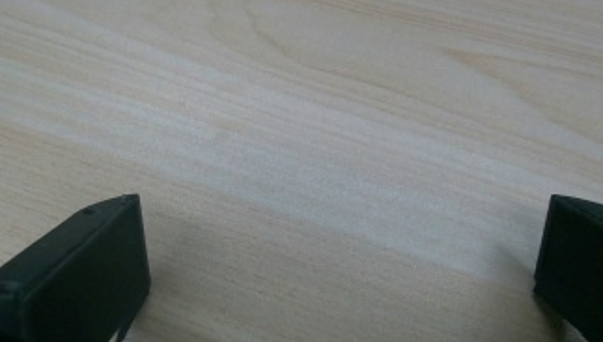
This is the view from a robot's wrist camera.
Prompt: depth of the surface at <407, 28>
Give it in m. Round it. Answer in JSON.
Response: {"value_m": 0.14}

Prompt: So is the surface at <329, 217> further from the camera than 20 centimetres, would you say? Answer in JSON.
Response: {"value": false}

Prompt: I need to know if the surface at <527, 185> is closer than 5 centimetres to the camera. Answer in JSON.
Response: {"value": false}

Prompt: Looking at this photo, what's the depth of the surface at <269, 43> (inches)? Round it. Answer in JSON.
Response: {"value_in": 5}

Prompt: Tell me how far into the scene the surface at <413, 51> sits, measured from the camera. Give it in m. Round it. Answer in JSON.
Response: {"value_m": 0.13}

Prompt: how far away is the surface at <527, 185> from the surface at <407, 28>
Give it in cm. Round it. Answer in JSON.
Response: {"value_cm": 6}

